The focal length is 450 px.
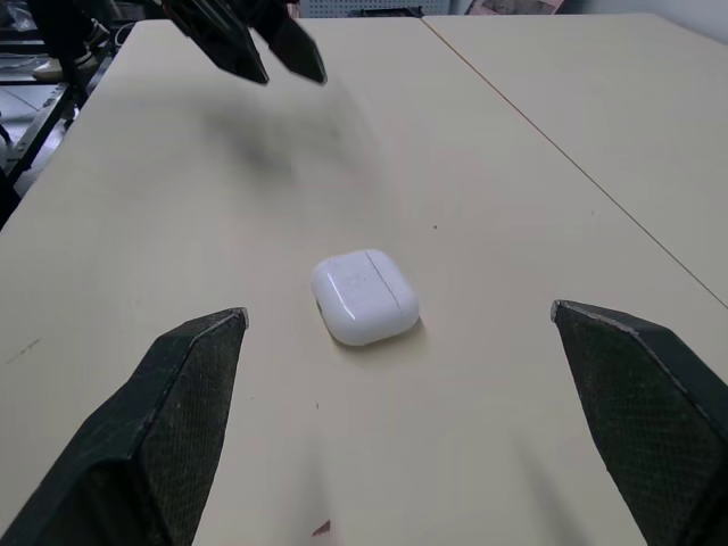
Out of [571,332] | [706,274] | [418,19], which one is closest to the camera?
[571,332]

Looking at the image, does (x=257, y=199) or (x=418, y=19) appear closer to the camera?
(x=257, y=199)

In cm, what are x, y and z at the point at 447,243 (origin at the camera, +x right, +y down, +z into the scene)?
(4.8, -1.8, 26.1)

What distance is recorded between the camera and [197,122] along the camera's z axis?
1.189ft

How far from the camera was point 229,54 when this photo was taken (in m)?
0.270

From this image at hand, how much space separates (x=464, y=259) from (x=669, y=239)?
0.463ft

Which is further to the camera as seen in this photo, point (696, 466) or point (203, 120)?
point (203, 120)

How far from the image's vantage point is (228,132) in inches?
13.85

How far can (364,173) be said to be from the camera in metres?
0.316

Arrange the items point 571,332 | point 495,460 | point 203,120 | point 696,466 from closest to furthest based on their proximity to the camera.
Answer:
point 696,466, point 571,332, point 495,460, point 203,120

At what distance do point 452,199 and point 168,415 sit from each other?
0.847 ft

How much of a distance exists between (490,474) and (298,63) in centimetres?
29.3

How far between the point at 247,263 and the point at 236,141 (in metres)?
0.142

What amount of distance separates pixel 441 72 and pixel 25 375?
1.482ft

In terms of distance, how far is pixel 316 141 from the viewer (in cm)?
34.7

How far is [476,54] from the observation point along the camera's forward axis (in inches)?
20.91

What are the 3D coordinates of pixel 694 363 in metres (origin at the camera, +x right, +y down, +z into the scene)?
(0.050, 0.014, 0.067)

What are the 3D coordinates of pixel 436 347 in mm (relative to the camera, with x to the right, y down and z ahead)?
(32, 34, 206)

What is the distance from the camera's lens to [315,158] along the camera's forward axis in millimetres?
328

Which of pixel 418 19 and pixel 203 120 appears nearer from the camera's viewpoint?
pixel 203 120

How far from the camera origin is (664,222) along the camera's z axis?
0.966 ft

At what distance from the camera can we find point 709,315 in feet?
0.767
